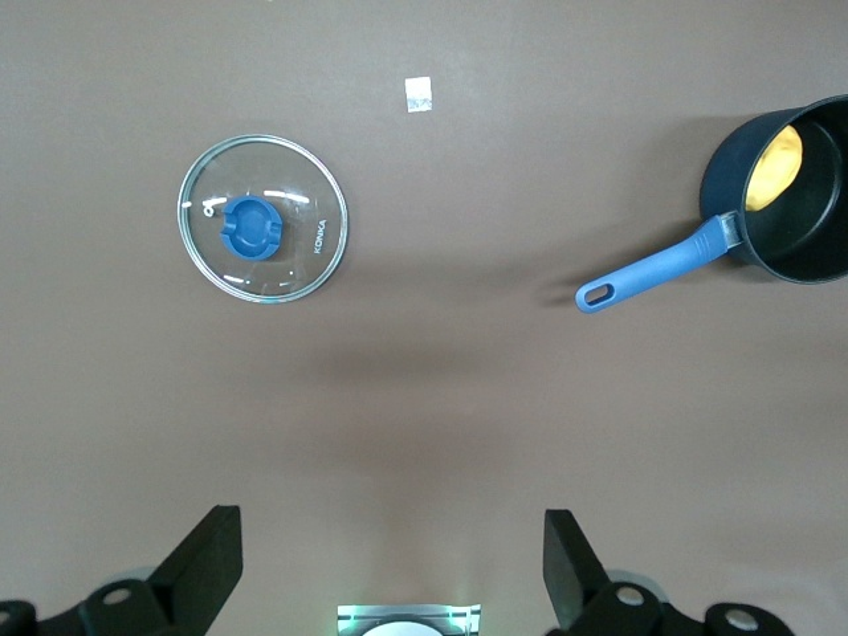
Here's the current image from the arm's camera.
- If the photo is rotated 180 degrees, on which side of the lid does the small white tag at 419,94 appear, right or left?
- left
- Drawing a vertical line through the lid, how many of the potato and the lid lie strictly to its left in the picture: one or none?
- none
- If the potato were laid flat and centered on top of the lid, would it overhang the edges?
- no
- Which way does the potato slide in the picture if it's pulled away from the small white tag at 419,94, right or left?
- right
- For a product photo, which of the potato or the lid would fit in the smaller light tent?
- the potato
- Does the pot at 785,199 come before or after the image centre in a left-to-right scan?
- after
